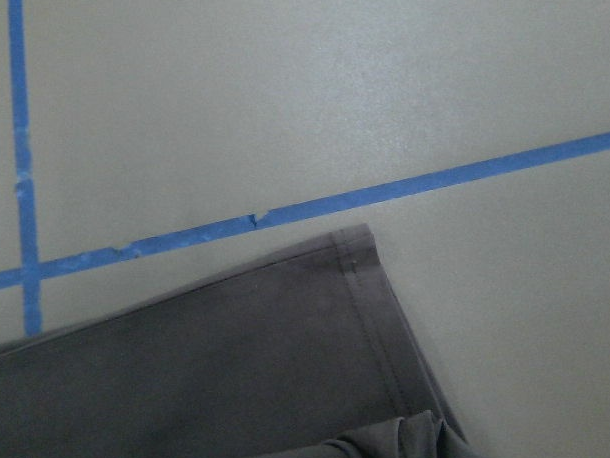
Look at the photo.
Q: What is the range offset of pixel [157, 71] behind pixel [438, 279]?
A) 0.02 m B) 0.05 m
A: B
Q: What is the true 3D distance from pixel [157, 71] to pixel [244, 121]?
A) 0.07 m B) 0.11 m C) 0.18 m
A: A
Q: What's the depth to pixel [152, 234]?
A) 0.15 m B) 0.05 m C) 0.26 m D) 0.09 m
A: C
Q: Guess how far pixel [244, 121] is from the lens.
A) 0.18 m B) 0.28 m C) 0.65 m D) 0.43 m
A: B
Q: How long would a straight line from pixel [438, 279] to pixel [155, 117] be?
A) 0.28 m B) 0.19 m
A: B
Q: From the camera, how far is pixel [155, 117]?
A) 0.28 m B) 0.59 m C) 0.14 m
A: A
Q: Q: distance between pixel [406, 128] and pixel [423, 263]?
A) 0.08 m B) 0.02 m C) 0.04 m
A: A
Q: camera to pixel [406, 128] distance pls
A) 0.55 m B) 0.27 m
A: B
